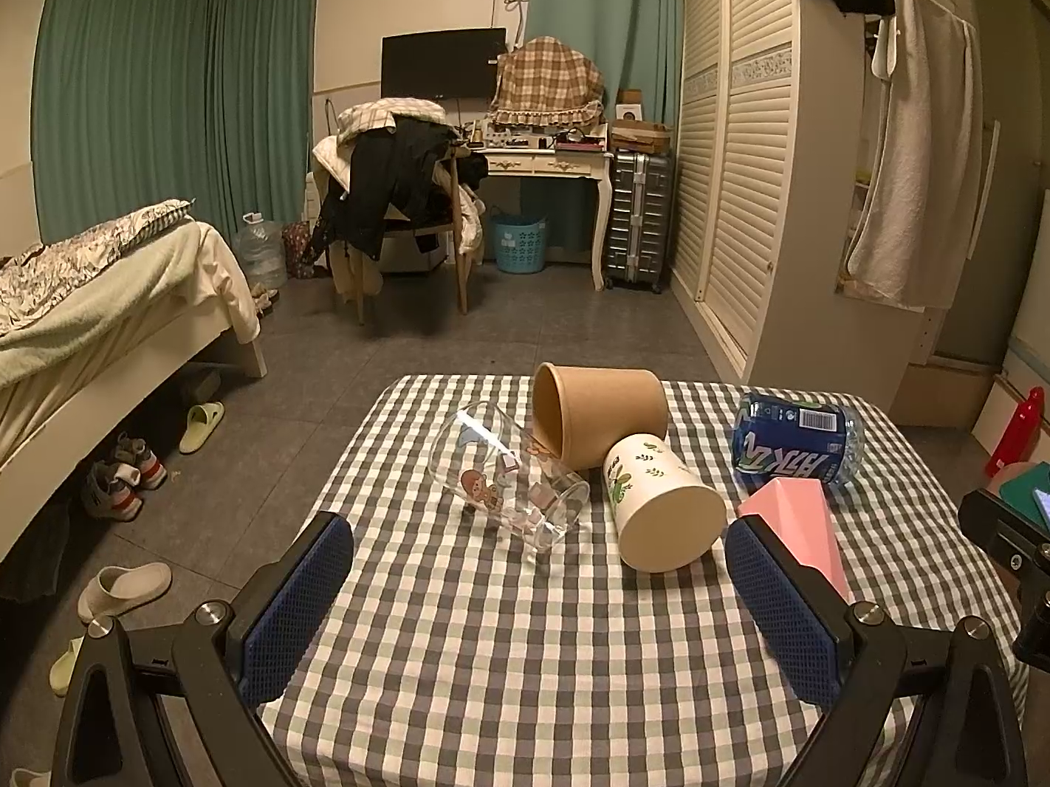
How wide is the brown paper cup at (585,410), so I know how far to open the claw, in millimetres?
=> 73
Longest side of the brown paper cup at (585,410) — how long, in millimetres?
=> 112
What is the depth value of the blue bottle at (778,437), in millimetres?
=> 317
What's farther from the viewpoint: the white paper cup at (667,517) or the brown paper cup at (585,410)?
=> brown paper cup
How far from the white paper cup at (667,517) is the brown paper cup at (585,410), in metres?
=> 0.098
